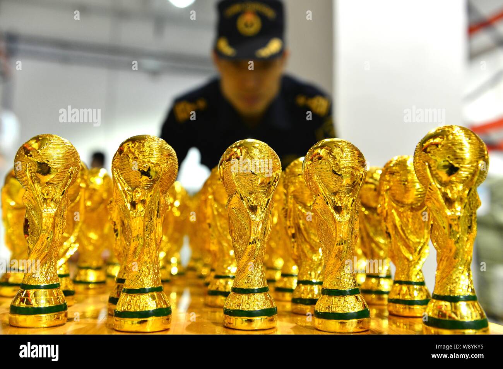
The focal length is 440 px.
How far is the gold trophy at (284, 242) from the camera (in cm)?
84.1
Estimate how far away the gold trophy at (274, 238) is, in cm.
94.3
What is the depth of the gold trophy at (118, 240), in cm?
72.6
